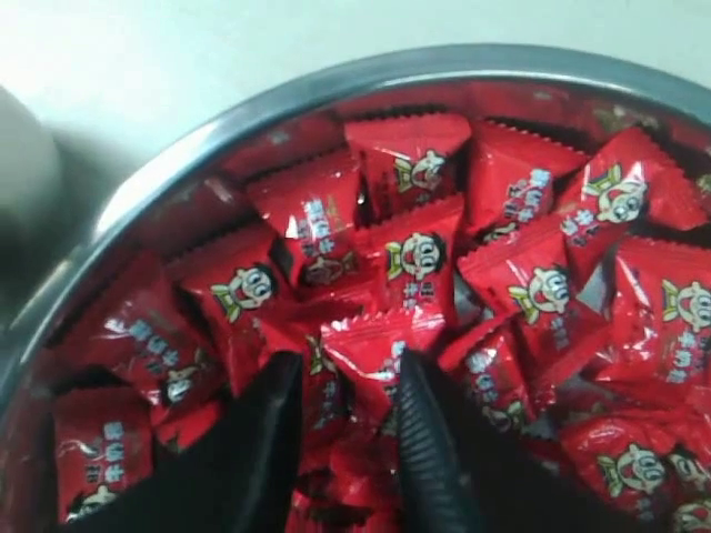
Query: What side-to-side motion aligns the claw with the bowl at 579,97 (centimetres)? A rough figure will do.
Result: Right 5 cm
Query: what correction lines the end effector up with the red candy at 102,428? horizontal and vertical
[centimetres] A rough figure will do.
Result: Left 6 cm, down 2 cm
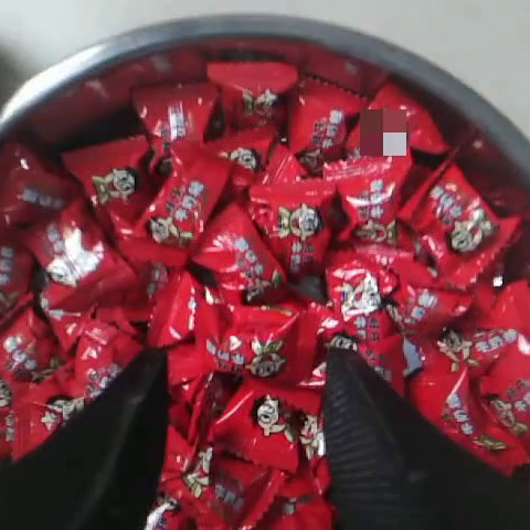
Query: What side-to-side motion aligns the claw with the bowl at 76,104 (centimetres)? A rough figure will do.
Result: Left 6 cm
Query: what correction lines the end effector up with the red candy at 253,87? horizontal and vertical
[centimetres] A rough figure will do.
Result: Right 0 cm, up 6 cm
